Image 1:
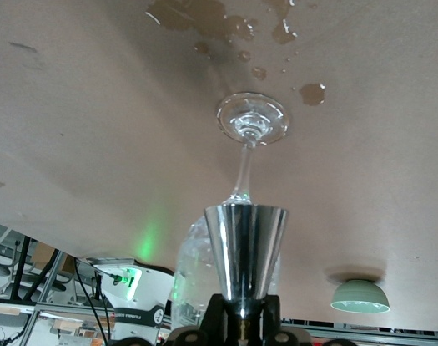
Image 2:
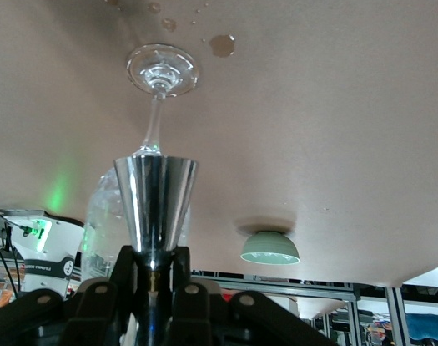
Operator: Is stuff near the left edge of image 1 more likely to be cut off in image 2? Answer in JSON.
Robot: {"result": "yes"}
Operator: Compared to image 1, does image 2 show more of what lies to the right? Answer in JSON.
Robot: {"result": "yes"}
